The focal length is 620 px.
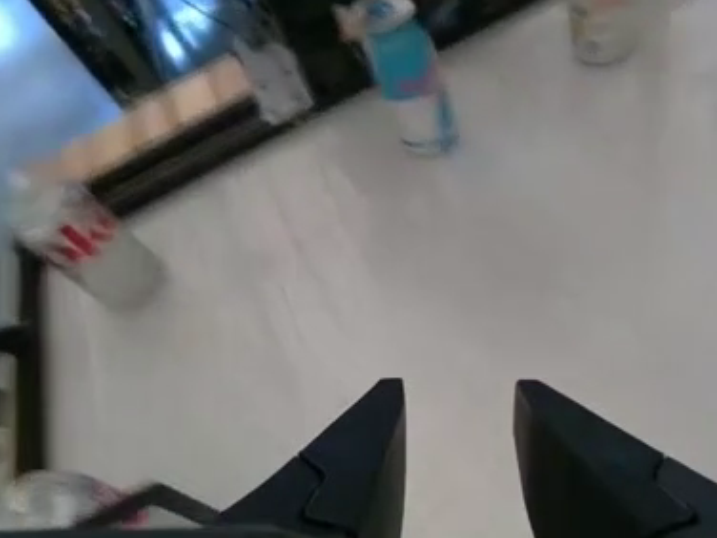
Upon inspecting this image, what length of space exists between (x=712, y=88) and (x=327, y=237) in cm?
35.5

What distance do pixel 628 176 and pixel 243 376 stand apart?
0.35 metres

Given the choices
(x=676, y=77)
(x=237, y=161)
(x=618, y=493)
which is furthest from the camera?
(x=237, y=161)

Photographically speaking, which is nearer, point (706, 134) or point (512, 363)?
point (512, 363)

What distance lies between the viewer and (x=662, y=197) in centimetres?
46.4

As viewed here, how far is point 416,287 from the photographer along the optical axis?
498mm

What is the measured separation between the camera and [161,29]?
238.2 centimetres

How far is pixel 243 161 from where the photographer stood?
67.1cm

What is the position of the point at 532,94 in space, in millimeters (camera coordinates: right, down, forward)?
(165, -164, 580)

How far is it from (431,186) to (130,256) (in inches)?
10.89

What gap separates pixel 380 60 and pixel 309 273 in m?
0.19

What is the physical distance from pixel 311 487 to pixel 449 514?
1.140ft

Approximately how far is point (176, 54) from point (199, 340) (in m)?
1.94

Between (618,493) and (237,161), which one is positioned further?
(237,161)

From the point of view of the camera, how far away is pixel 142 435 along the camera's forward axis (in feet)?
1.66

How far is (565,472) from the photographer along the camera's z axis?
77 mm

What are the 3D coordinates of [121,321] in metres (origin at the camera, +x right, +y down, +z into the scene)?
(-0.221, 0.050, 0.593)

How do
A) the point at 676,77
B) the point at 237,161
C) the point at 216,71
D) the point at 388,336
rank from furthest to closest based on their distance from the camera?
the point at 216,71 → the point at 237,161 → the point at 676,77 → the point at 388,336

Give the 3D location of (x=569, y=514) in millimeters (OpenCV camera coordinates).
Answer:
(27, 32, 76)

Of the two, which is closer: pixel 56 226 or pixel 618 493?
pixel 618 493

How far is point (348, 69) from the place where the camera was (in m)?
0.64

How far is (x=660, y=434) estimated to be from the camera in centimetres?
36.4

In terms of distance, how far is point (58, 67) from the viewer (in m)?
2.83
